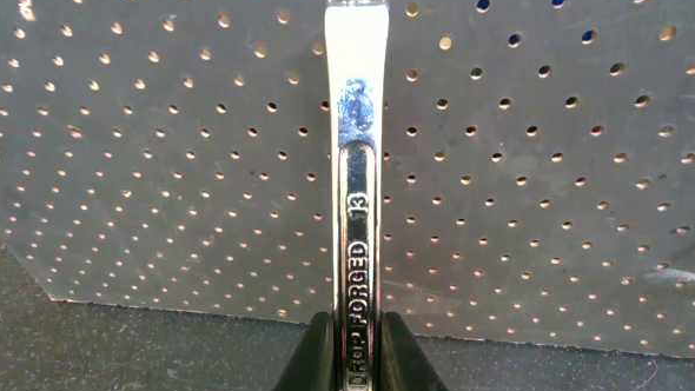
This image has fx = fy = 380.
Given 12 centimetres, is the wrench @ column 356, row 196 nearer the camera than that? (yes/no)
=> Yes.
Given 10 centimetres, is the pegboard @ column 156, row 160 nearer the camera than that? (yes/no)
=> No.
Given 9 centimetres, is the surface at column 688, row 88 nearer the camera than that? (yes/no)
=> No.
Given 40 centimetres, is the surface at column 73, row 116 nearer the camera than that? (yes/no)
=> Yes.
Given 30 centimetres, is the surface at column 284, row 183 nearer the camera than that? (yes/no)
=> Yes.
